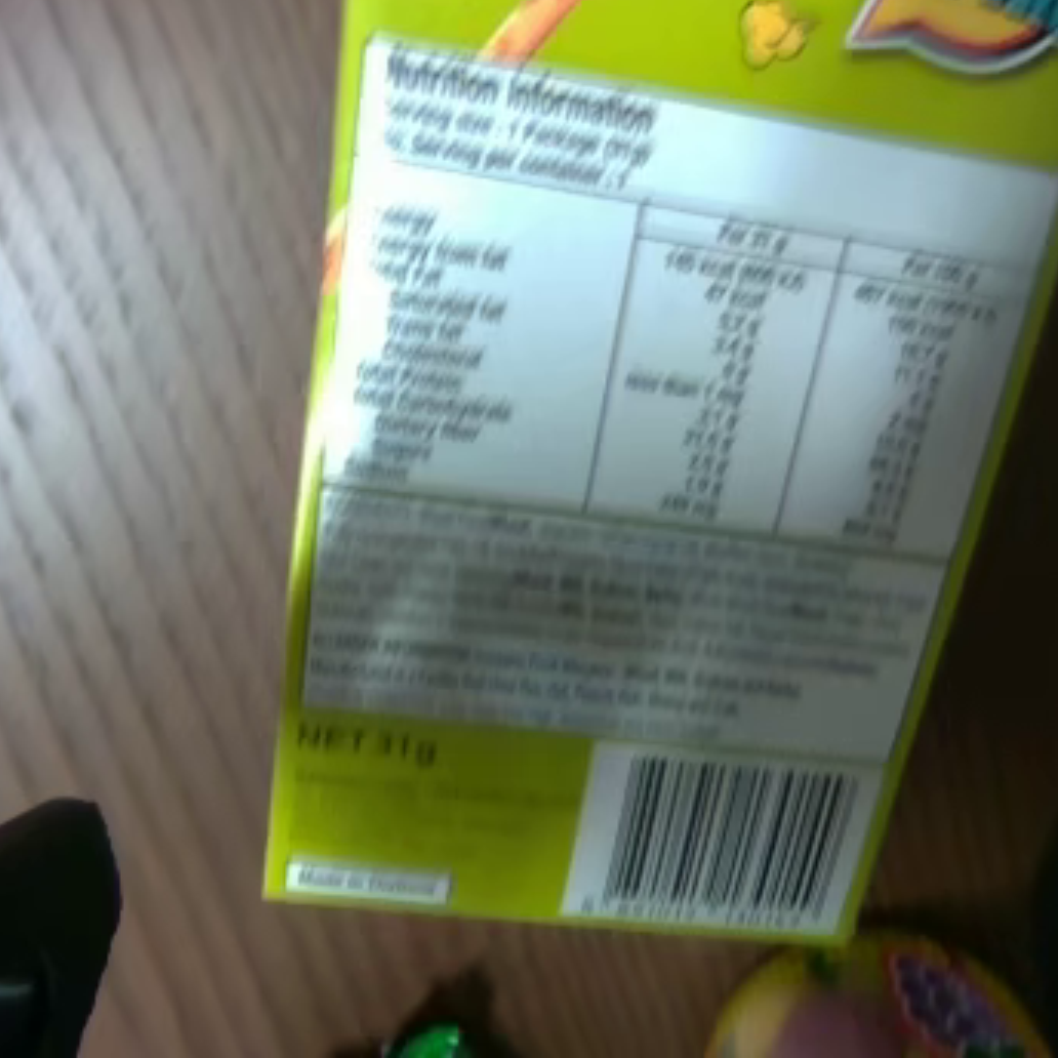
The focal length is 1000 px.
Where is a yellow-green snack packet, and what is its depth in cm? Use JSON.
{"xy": [711, 170], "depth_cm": 10.1}
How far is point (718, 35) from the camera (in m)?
0.096
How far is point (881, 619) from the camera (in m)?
0.119
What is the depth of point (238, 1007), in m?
0.162
